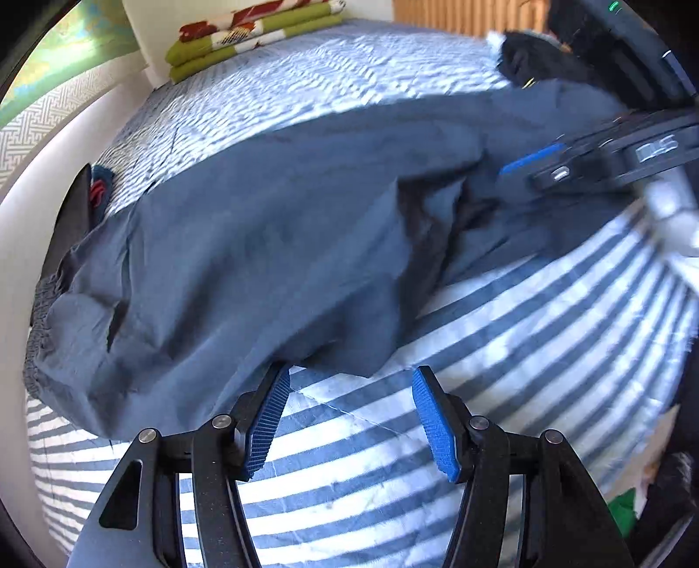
(1) How far back from the lens is the surface at x=389, y=445?
Solution: The camera is 13.6 cm from the surface at x=389, y=445.
(2) Where along the depth axis is the surface at x=538, y=328, counting from the camera?
Solution: I'd estimate 14.9 cm.
(3) ok so the surface at x=255, y=239 and the surface at x=344, y=413, which one is further away from the camera in this shot
Solution: I think the surface at x=255, y=239.
(4) From this vantage point, how far off is the surface at x=132, y=237?
Solution: 21.1 cm from the camera.
(5) Estimate the camera's range to the surface at x=158, y=282.
Solution: Estimated at 18.2 cm.
(6) The surface at x=388, y=518 is how far from the camera?
Solution: The depth is 11.6 cm.
